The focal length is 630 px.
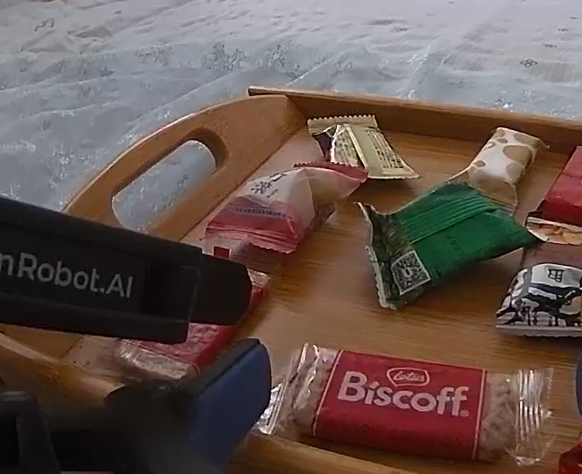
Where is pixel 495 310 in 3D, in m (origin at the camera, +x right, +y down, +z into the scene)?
(0.071, 0.026, 0.214)

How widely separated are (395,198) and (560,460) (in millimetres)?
167

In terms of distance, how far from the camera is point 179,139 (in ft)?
0.992

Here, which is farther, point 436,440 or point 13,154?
point 13,154

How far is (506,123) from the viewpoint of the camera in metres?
0.319

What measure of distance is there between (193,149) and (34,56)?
34.6cm

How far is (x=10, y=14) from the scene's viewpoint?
91.5cm

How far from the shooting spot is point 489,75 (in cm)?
43.9

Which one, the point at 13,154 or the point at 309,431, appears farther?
the point at 13,154

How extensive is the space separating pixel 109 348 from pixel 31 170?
16.6 cm

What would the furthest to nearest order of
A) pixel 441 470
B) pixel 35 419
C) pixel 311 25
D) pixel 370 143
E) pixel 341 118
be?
pixel 311 25 → pixel 341 118 → pixel 370 143 → pixel 441 470 → pixel 35 419

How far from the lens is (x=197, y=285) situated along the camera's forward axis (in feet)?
0.462

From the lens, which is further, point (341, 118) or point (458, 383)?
point (341, 118)

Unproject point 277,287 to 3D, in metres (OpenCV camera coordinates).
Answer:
(-0.005, 0.019, 0.240)

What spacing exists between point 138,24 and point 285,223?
556 mm

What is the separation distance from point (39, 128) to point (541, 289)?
314 mm

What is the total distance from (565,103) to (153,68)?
11.84 inches

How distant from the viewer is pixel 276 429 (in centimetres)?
17.8

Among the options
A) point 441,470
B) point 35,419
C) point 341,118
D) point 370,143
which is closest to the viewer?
point 35,419

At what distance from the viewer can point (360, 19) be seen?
0.637 metres

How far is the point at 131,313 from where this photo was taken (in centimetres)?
12.4

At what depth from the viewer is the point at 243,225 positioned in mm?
253

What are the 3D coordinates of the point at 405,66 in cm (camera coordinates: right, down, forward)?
(8.0, -12.2, 43.8)
